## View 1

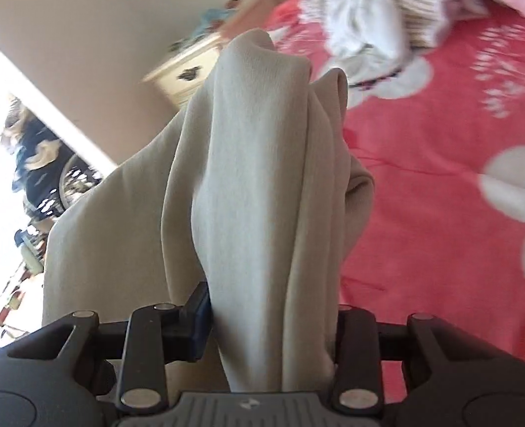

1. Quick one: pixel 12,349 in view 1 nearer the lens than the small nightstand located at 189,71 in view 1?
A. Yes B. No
A.
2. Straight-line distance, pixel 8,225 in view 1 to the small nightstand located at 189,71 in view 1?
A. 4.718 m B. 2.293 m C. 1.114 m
B.
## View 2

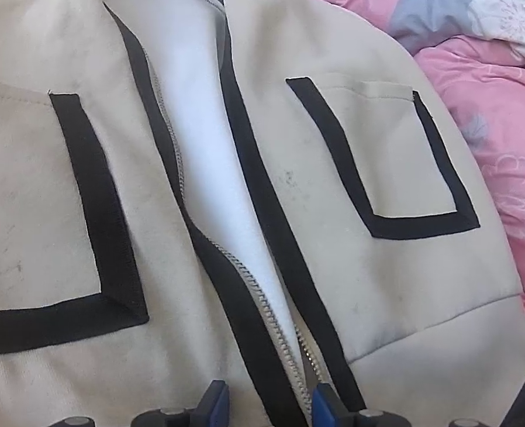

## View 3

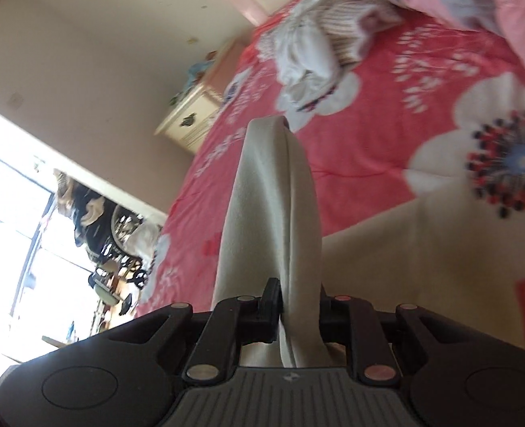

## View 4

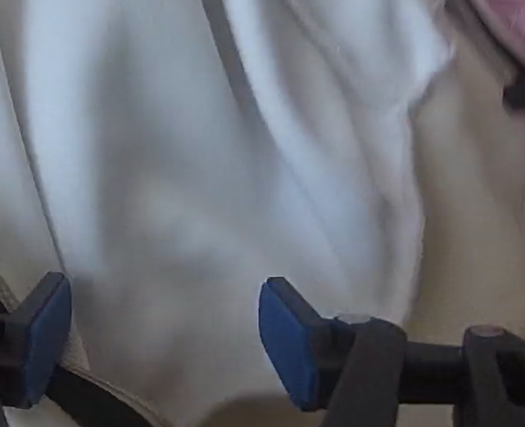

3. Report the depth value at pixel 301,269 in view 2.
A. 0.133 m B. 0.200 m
B.
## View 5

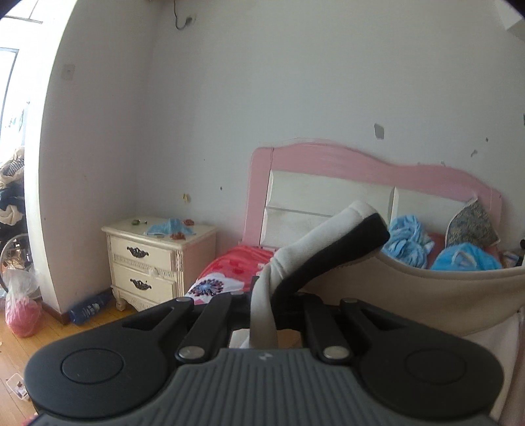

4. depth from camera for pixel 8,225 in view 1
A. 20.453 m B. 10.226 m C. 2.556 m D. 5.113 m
C.
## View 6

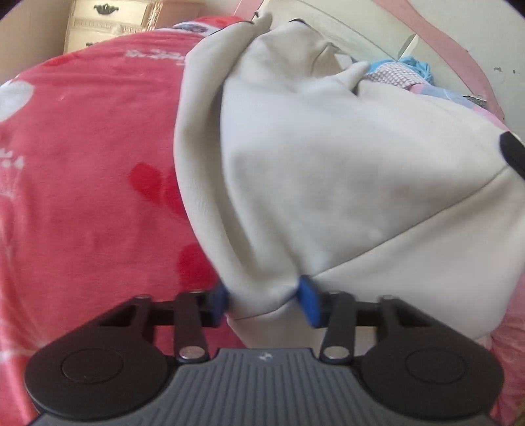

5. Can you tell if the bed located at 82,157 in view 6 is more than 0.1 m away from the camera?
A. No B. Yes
B.
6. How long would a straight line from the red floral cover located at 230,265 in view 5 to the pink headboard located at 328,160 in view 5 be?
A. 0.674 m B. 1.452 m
A.
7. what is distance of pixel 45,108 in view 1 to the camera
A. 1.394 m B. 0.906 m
A.
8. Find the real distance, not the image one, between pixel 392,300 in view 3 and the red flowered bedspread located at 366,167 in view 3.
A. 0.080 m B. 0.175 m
B.
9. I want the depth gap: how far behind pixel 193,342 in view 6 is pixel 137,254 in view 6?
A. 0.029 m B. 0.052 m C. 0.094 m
C.
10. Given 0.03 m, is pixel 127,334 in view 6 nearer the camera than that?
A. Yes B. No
B.
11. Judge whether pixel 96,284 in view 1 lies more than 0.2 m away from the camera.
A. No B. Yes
A.
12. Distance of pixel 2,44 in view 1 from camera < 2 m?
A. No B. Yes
B.
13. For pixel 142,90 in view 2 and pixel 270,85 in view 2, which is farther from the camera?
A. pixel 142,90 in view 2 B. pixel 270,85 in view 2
B.
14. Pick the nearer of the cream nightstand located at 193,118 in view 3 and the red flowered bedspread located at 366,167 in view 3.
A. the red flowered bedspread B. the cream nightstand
A.
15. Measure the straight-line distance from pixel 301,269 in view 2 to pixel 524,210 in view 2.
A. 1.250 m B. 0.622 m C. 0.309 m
C.
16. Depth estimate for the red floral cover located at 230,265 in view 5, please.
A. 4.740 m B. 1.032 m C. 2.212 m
B.
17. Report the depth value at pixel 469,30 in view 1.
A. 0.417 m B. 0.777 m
A.
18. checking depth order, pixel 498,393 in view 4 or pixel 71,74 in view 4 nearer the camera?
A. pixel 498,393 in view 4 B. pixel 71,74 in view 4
A.
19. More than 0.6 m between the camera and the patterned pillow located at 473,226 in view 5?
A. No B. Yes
B.
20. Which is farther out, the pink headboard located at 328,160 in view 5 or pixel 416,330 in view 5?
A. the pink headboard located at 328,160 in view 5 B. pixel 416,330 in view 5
A.
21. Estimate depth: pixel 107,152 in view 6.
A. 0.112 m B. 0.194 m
B.
